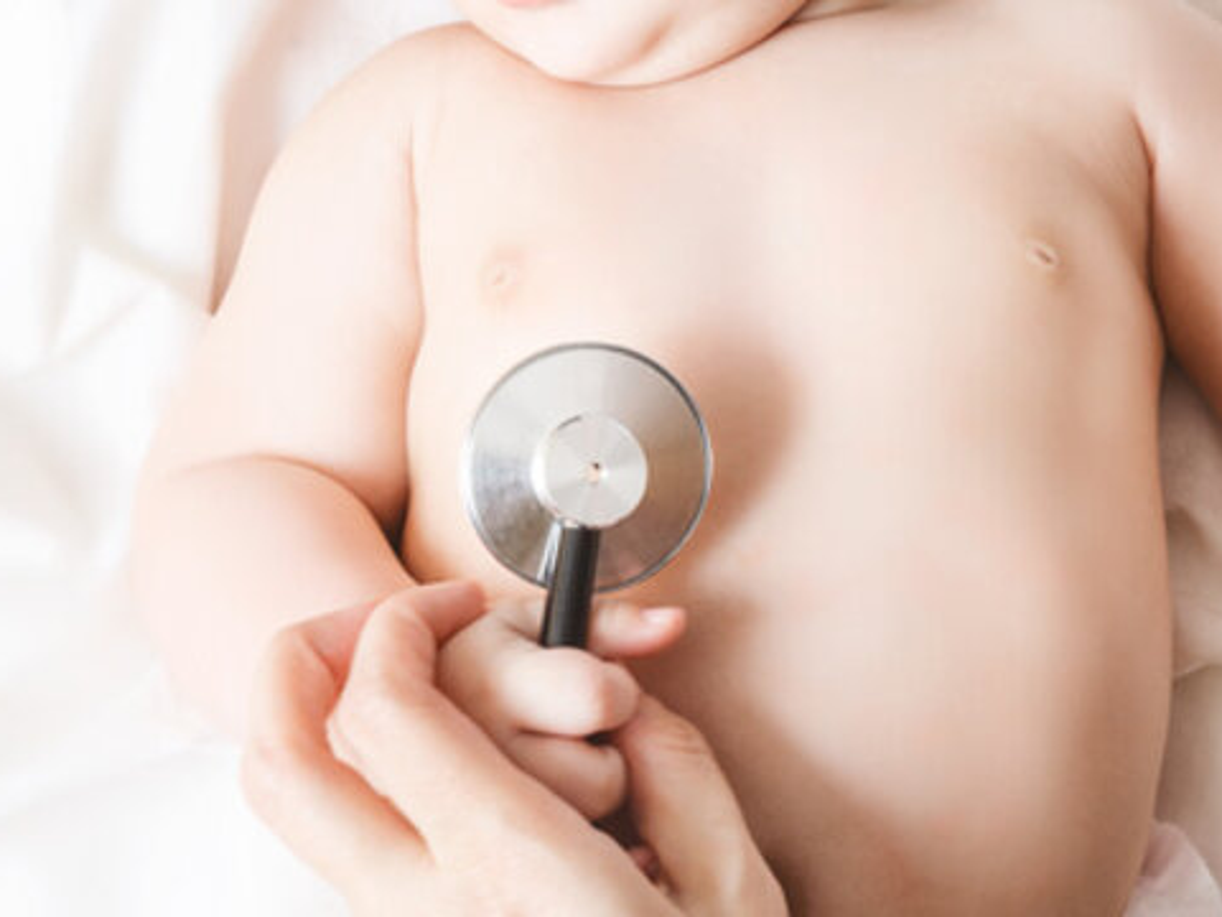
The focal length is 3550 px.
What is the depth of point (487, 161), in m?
0.732
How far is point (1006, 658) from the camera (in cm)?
67.1
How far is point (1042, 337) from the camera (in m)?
0.693
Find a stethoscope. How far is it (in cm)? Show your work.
Pixel: (586, 475)
Endpoints: (553, 645), (609, 347)
Size in the image = √((609 - 553)² + (645 - 347)²) = 303 px
Physical size ≈ 5.5 cm
Distance = focal length × physical size / size in the image = 3550 × 5.5 / 303 = 64.4 cm
